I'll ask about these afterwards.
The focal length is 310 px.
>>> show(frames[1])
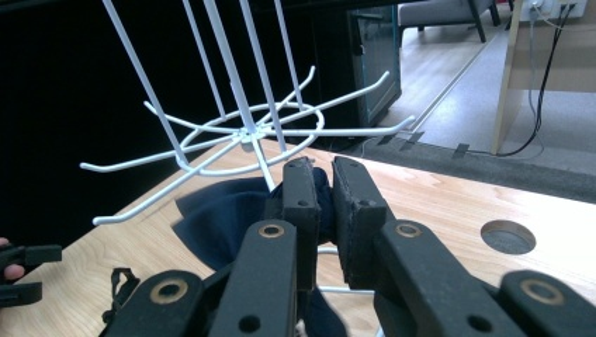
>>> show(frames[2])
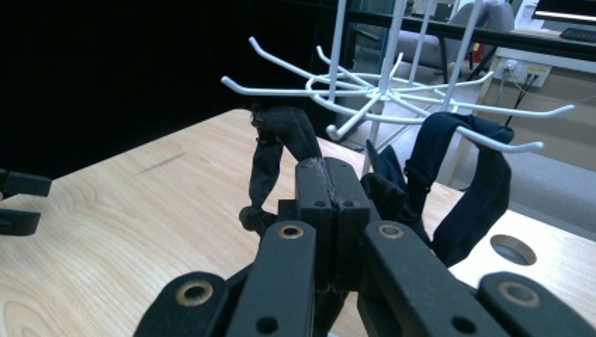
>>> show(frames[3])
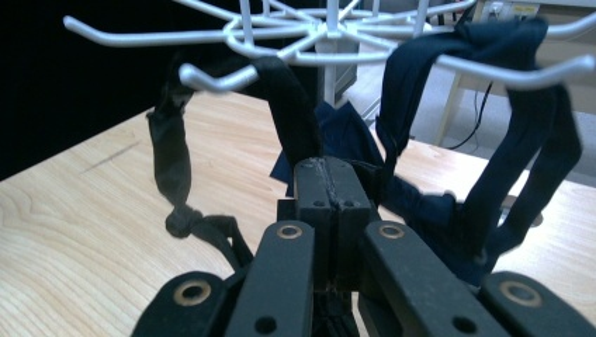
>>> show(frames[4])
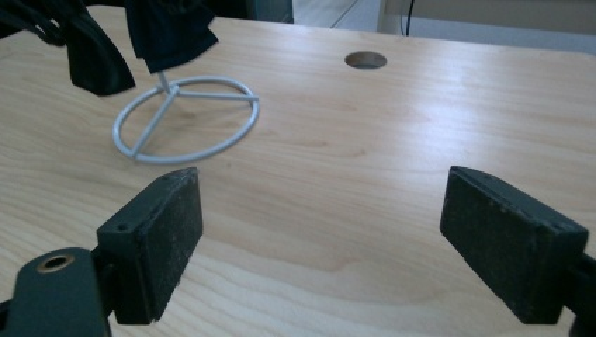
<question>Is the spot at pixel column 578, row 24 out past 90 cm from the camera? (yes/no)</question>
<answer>Yes.</answer>
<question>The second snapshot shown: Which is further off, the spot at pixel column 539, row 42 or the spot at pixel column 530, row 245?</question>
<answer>The spot at pixel column 539, row 42.</answer>
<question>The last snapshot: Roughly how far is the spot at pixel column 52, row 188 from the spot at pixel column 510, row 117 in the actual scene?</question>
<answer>Approximately 38.9 cm.</answer>
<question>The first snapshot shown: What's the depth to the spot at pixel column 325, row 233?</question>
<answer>Approximately 9.2 cm.</answer>
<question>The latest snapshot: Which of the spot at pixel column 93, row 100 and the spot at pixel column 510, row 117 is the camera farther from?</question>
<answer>The spot at pixel column 93, row 100.</answer>
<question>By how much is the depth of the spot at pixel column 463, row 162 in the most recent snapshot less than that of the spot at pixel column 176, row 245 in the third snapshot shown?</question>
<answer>6.1 cm.</answer>
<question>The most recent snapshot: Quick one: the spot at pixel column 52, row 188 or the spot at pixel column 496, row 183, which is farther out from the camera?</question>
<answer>The spot at pixel column 52, row 188.</answer>
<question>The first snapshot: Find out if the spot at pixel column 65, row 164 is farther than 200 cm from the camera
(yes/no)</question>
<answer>No.</answer>
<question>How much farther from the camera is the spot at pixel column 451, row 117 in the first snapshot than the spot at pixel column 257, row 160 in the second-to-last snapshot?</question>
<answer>136.9 cm.</answer>
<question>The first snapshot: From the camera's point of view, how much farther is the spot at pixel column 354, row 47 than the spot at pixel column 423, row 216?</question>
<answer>Approximately 100.4 cm.</answer>
